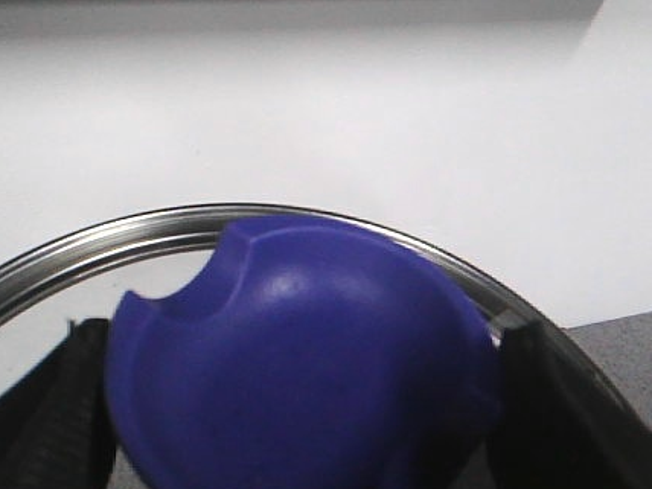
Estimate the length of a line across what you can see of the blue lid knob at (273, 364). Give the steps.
True size ≈ 4.9 cm
Endpoints: (174, 295), (446, 485)
Size in pixels = √((446 − 174)² + (485 − 295)²) = 332 px
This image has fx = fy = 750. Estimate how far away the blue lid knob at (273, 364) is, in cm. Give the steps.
Depth = focal length × true size ÷ size in pixels = 750 × 4.9 ÷ 332 = 11.1 cm
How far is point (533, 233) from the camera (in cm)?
54.8
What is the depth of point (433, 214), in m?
0.506
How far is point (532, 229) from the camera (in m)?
0.546
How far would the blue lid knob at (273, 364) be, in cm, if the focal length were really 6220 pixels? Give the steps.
Depth = focal length × true size ÷ size in pixels = 6220 × 4.9 ÷ 332 = 91.8 cm
